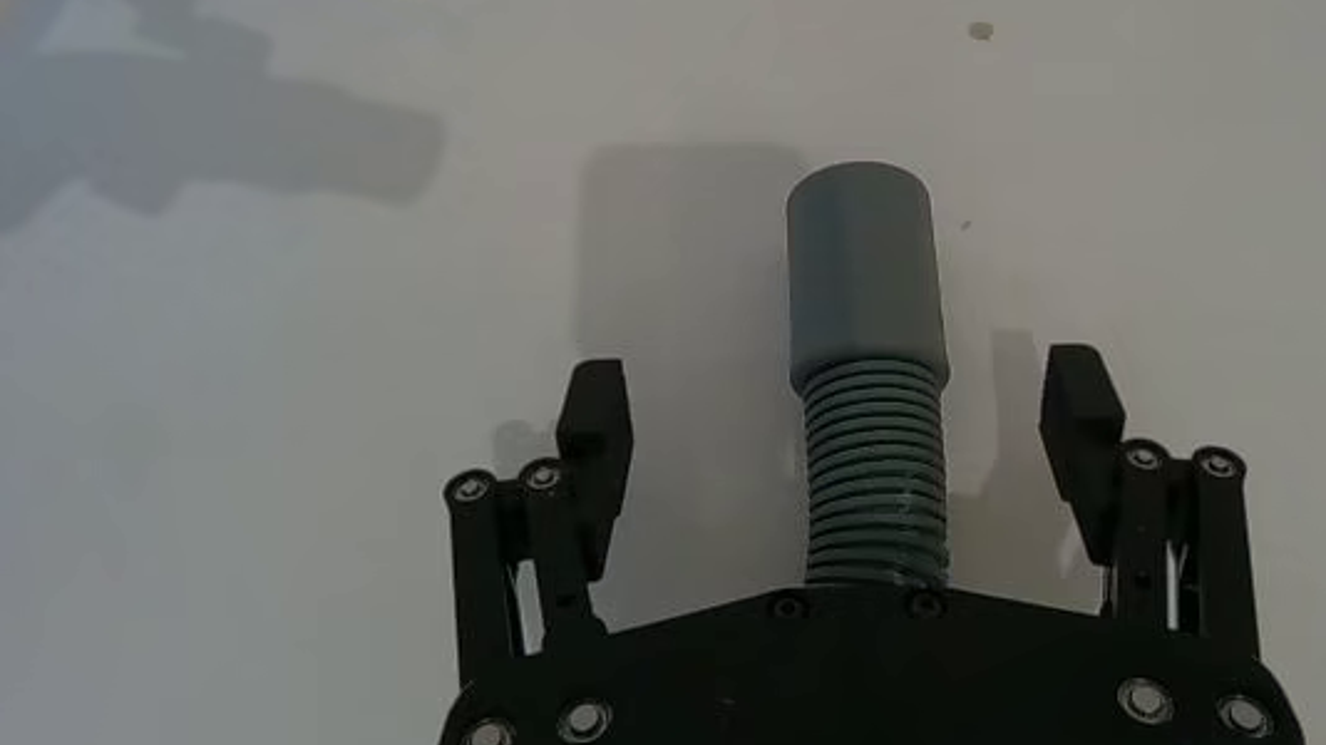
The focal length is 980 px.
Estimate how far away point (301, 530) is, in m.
0.18
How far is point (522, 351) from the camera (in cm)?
19.6
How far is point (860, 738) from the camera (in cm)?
10.1
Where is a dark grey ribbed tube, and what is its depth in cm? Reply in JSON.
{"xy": [870, 361], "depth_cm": 16.7}
